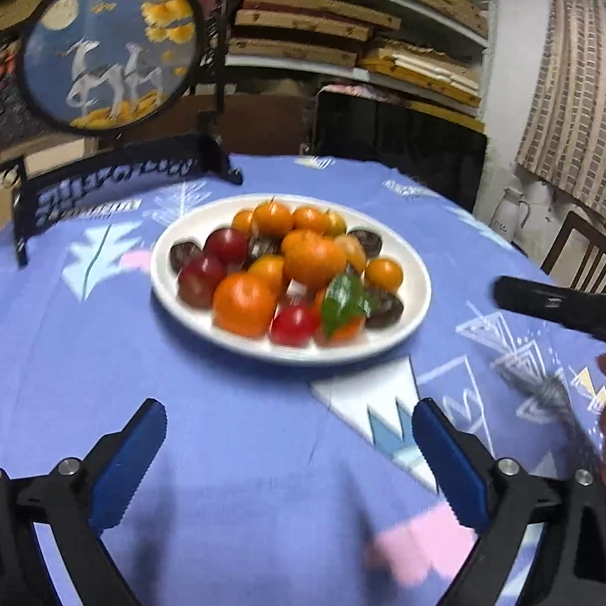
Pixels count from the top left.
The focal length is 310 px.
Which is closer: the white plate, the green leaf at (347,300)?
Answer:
the green leaf
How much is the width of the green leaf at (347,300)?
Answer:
3.7 cm
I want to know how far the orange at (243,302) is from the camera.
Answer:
20.7 cm
